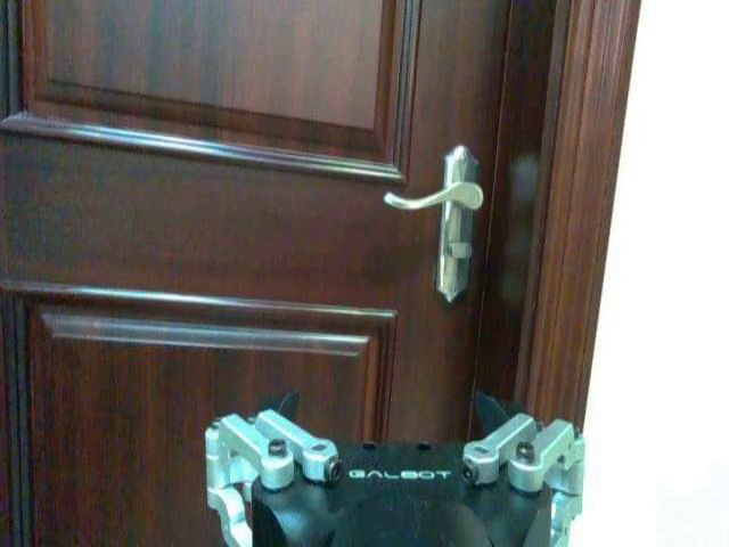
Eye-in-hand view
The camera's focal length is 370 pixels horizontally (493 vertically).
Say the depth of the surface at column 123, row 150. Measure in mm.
401
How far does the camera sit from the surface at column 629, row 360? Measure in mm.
415
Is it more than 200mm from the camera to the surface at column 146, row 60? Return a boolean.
true
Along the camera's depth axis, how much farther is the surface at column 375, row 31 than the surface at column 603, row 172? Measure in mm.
65
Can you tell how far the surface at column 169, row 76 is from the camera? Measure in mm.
402
